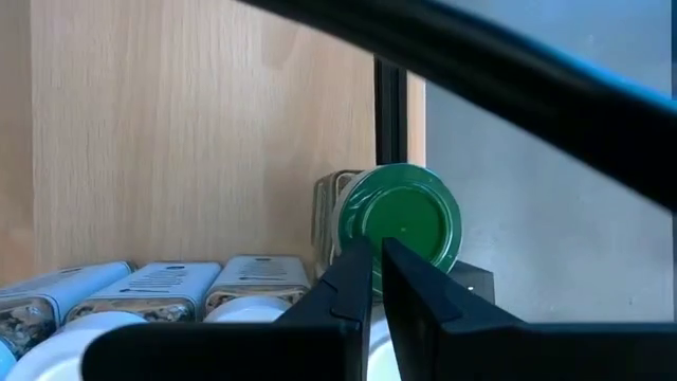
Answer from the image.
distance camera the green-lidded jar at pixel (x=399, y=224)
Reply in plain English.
The green-lidded jar at pixel (x=399, y=224) appears at a camera distance of 10.9 centimetres.
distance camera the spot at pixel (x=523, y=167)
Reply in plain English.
The spot at pixel (x=523, y=167) appears at a camera distance of 110.4 centimetres.
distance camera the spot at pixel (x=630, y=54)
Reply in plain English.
The spot at pixel (x=630, y=54) appears at a camera distance of 120.3 centimetres.
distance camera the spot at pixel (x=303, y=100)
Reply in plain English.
The spot at pixel (x=303, y=100) appears at a camera distance of 20.6 centimetres.
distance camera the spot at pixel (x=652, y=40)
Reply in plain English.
The spot at pixel (x=652, y=40) appears at a camera distance of 122.1 centimetres.
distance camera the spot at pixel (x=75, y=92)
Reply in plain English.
The spot at pixel (x=75, y=92) appears at a camera distance of 18.8 centimetres.
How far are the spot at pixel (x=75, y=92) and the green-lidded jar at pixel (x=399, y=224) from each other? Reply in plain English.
The Euclidean distance from the spot at pixel (x=75, y=92) to the green-lidded jar at pixel (x=399, y=224) measures 19.5 centimetres.
